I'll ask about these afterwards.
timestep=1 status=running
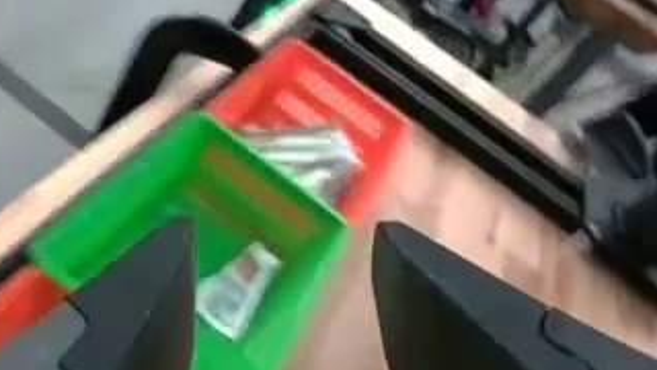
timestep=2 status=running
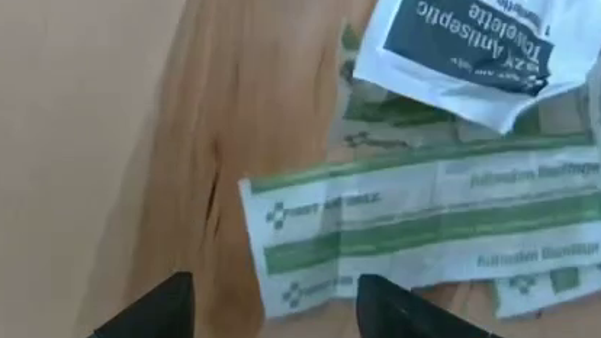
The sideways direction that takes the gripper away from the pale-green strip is left.
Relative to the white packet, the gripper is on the left.
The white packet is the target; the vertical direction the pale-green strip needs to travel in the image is up.
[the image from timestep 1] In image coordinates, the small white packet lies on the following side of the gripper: left.
